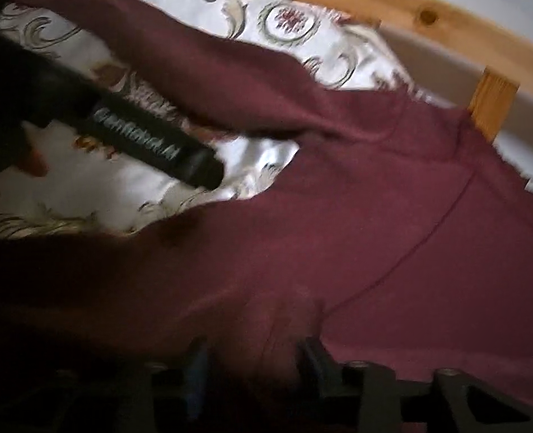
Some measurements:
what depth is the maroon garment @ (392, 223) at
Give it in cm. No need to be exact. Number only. 29
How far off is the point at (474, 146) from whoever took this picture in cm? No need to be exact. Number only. 38
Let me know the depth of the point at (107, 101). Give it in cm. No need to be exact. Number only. 14
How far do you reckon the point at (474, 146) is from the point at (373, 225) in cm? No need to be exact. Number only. 19
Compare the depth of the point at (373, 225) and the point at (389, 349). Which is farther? point at (373, 225)
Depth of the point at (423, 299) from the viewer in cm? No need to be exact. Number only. 24
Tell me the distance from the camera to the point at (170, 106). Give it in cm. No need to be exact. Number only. 35
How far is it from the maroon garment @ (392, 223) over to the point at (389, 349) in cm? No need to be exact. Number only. 10
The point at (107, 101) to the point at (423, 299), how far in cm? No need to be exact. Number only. 21
